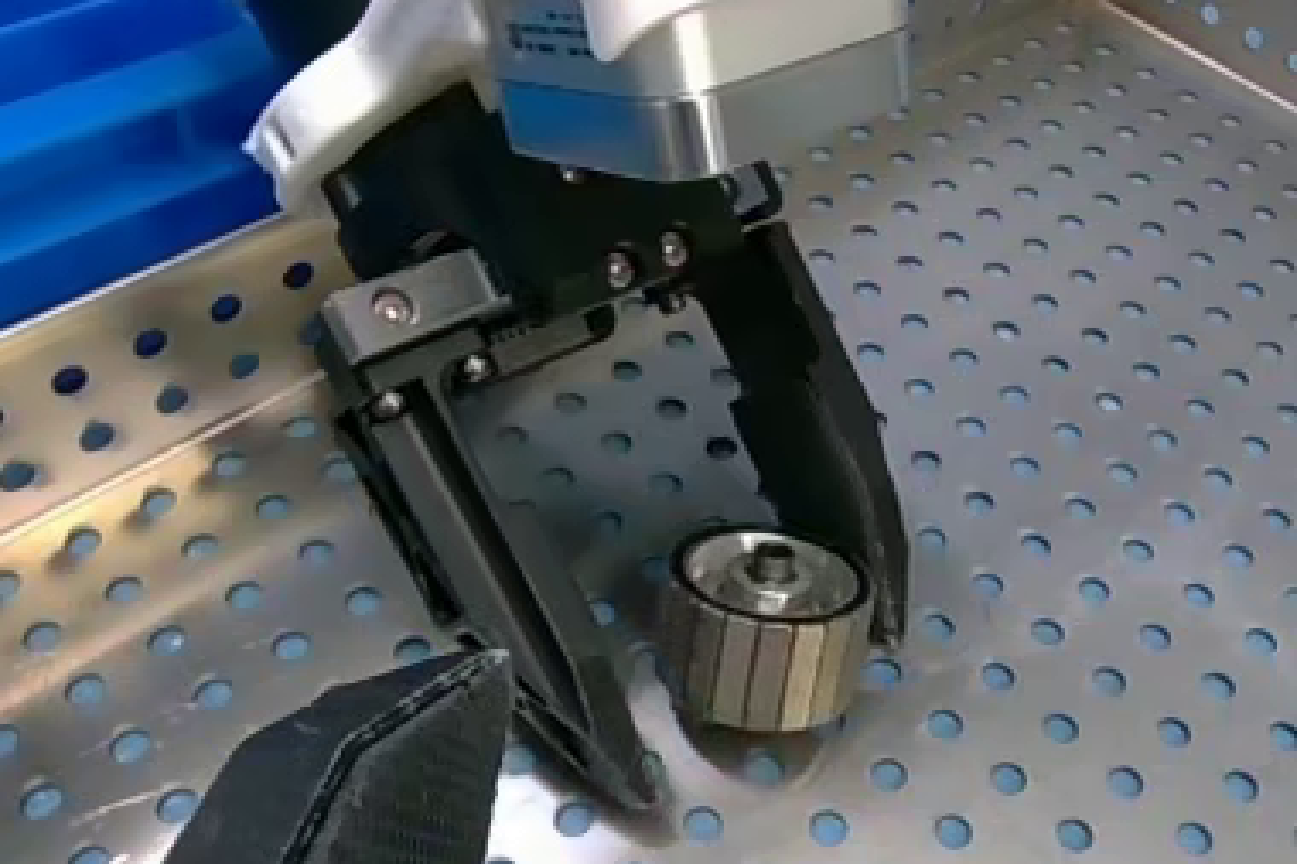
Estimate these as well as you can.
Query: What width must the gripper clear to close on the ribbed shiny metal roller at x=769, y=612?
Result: around 3.3 centimeters
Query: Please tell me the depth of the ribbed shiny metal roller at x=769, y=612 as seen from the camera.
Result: around 21.7 centimeters
